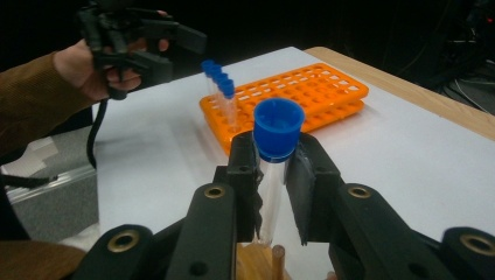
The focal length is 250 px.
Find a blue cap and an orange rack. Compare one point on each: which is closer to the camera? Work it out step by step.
Blue cap: at (279, 113), depth ≈ 7.8 cm
Orange rack: at (327, 92), depth ≈ 38.7 cm
Compare the depths: 7.8 < 38.7
Closer: blue cap
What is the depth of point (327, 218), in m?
0.077
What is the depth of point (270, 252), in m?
0.240
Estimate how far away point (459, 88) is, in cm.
160.8
